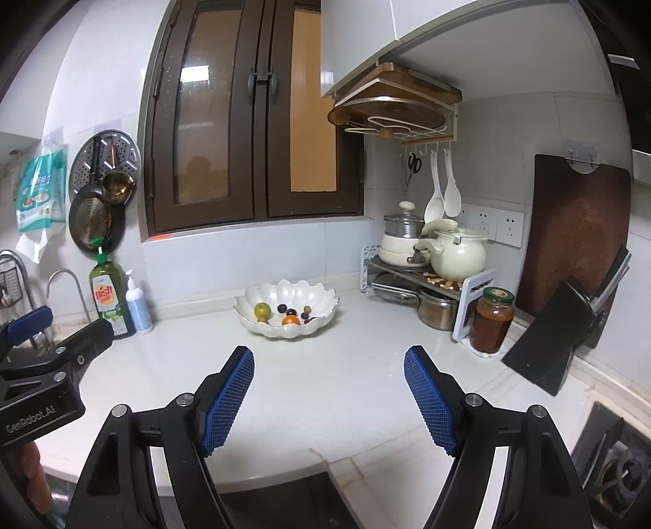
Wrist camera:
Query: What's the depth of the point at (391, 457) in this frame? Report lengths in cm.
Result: 29.2 cm, roughly.
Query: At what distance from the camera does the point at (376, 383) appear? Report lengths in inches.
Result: Around 17.9 in.
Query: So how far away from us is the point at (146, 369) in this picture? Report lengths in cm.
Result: Roughly 44.4 cm from the viewpoint.
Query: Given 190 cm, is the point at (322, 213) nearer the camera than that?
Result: Yes.
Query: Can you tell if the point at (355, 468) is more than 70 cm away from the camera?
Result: No.
